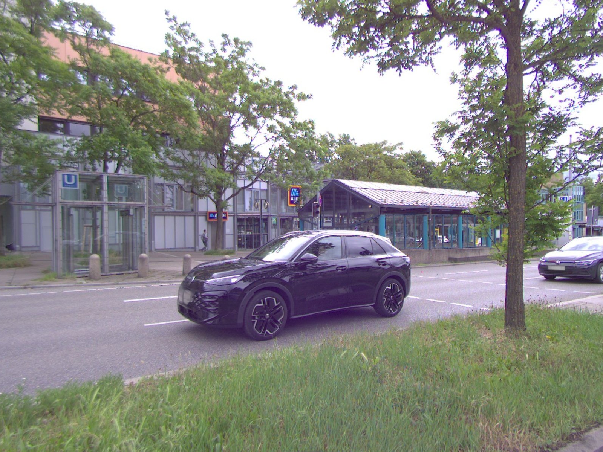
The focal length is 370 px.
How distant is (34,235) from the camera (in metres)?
23.8

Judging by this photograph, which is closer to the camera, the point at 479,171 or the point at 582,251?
the point at 479,171

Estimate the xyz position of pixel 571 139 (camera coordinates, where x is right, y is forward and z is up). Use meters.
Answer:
(3.50, 4.73, 1.07)

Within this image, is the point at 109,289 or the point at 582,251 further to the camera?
the point at 582,251

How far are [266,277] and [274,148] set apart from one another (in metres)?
22.4

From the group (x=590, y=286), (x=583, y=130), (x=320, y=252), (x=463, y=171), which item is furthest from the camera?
(x=590, y=286)

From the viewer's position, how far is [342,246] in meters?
6.91

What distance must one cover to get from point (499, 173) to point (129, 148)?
48.2 feet

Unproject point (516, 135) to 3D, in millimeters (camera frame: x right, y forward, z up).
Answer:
(2438, 4148, 992)

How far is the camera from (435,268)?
16399 millimetres

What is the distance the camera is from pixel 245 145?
23957 mm

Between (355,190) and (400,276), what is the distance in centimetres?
1324

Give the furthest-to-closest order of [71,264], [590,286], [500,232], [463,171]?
[71,264]
[590,286]
[463,171]
[500,232]

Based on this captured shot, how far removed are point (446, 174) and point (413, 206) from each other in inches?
672

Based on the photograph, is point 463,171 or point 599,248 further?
point 599,248

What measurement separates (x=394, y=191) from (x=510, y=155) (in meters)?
17.8

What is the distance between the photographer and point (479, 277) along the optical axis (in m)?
12.5

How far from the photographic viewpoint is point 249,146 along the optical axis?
23.8 m

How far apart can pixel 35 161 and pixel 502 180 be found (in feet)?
55.9

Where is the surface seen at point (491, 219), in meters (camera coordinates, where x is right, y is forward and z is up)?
(2.37, 4.57, 0.08)

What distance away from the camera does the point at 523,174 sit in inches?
176

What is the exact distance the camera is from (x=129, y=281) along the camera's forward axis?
12.1 metres

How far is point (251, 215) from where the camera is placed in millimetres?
32535
